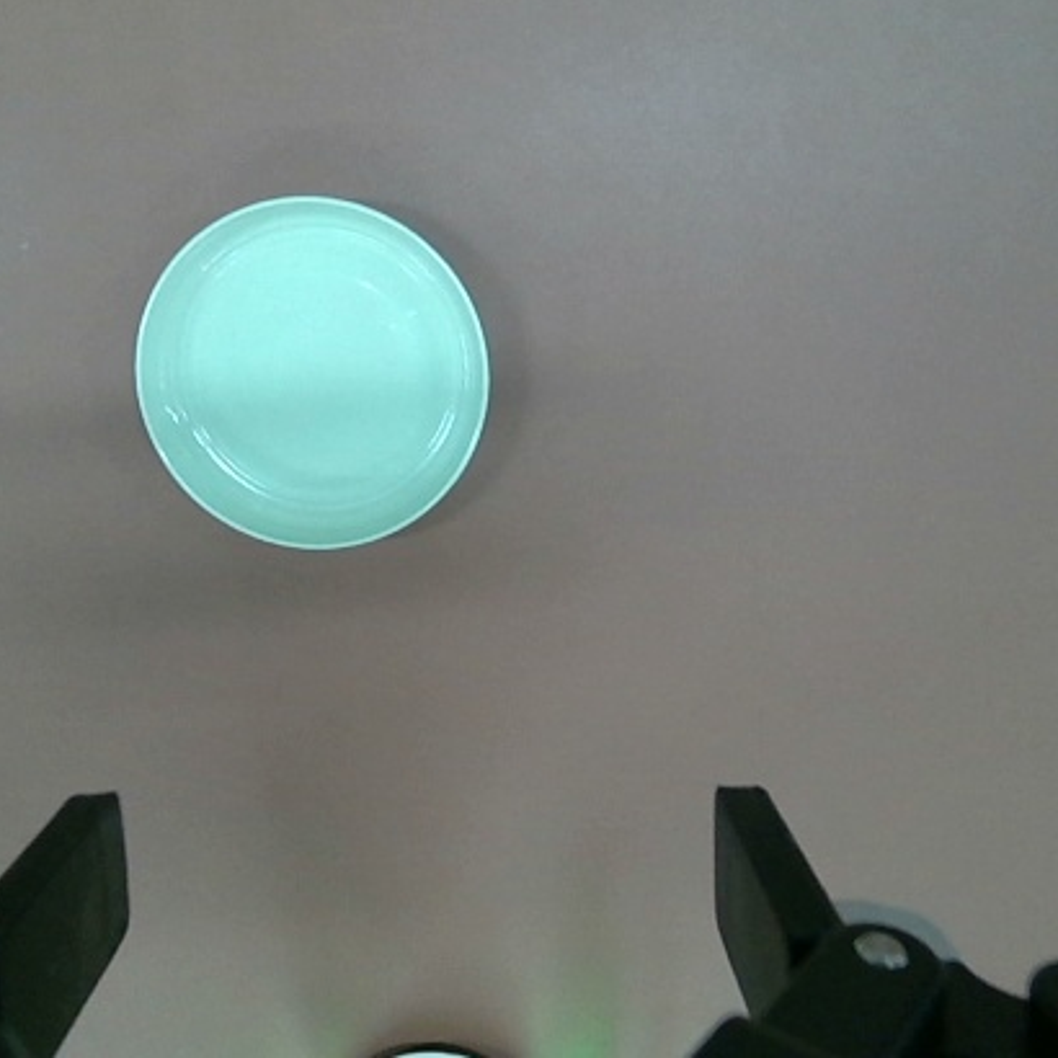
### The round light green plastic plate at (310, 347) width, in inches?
7.7 inches

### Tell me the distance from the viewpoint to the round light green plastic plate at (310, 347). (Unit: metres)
0.574 metres

